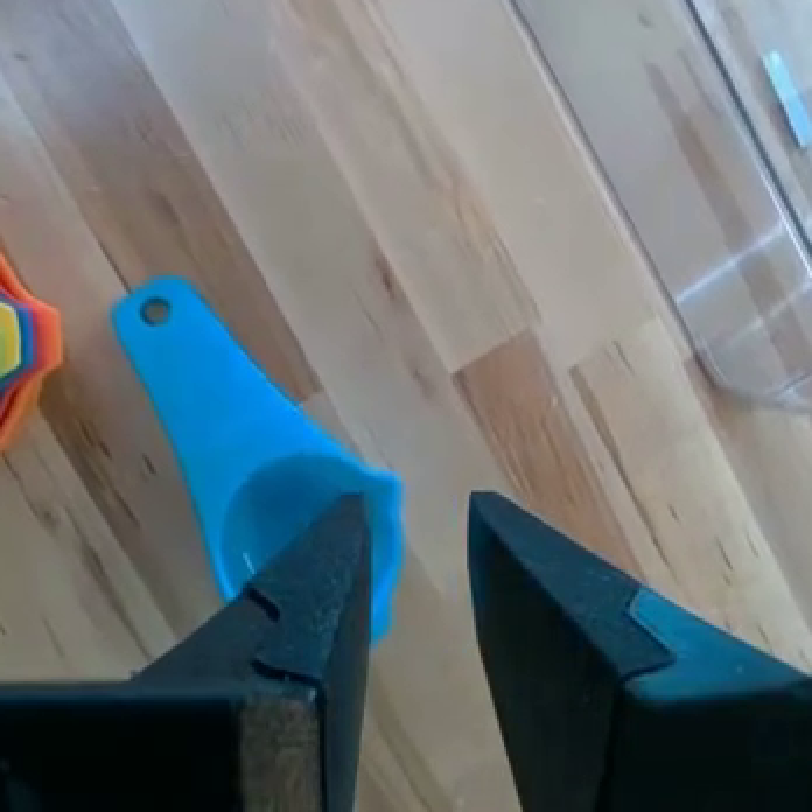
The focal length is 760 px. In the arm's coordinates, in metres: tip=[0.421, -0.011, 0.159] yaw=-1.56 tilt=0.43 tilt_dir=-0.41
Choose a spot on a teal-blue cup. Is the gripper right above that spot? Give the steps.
Teal-blue cup: at (274, 472)
Where the gripper would land: (311, 463)
Gap right in the picture ≈ -0.012 m
Gap up in the picture ≈ -0.003 m
Picture right, in the arm's axes = (cos(yaw), sin(yaw)) = (cos(-1.56), sin(-1.56)) = (0.011, -1.000)
Picture up, in the arm's axes = (-sin(yaw), cos(yaw)) = (1.000, 0.011)
Move = gap right × picture right + gap up × picture up = -0.012 × (0.011, -1.000) + (-0.003) × (1.000, 0.011) = (-0.003, 0.012) m
Target = tip + move = (0.421, -0.011) + (-0.003, 0.012) = (0.418, 0.001) m
Distance to move = √((-0.003)² + 0.012²) = 0.012 m
Lined up (within 0.02 m)? 0.012 < 0.02, so yes
